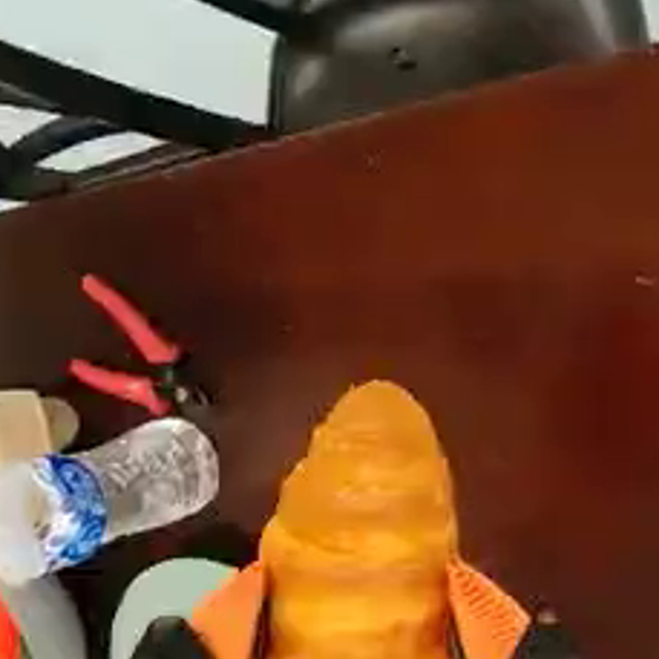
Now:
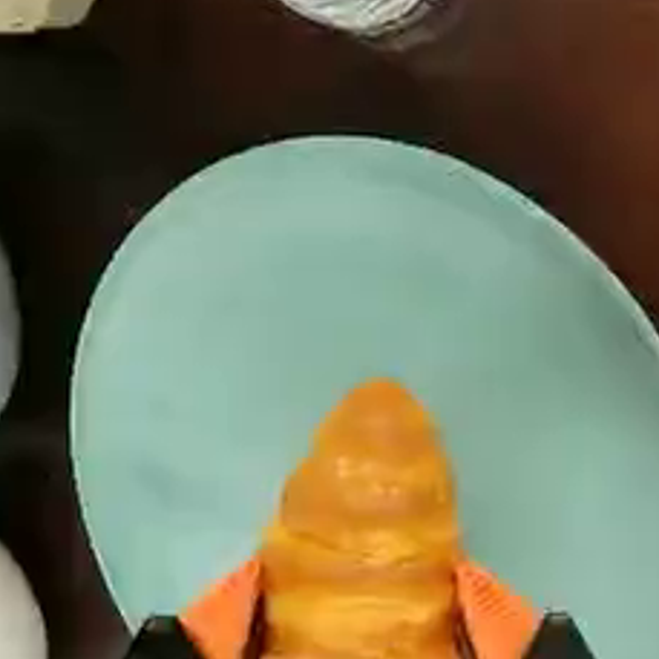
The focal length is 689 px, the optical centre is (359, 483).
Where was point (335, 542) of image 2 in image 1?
moved
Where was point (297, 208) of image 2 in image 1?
[186, 586]
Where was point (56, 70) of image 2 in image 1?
hidden
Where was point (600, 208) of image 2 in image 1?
hidden
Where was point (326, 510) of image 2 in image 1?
moved
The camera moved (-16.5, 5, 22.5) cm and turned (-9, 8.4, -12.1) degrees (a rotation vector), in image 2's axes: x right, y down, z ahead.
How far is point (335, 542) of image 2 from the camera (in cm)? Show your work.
Match in image 1: it moved, so can't triangulate
Estimated depth ≈ 17.5 cm
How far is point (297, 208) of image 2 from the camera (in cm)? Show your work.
Match in image 1: (186, 586)
Lens distortion: small
Corrected for the turn = (186, 586) rotated by (9, -8.4, 12.1) degrees = (69, 429)
Disparity in x = 69 - 297 = -228 px
Pixels from centre = 69 - 359 = -290 px
Depth = (focal length * move right - pixels from centre * move ahead) / disparity = (689 * (-16.5) - (-290) * 22.5) / (-228) = (-11368.5 - (-6525)) / (-228) = -4843.5 / (-228) = 21.2 cm
